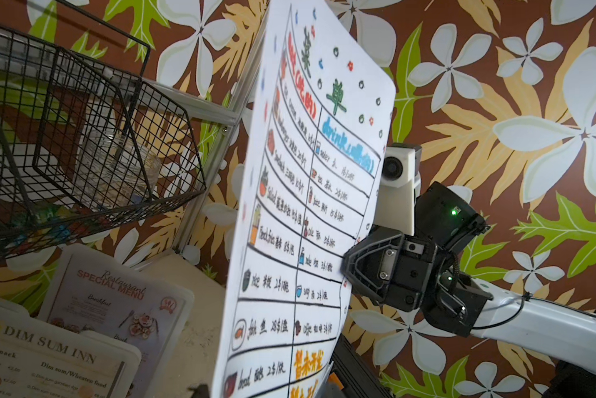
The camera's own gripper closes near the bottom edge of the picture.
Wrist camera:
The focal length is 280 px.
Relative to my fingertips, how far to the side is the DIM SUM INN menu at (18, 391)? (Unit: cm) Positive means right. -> -23.2
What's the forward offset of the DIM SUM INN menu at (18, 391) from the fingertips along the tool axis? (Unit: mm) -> 108
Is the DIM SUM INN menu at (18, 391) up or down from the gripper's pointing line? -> down
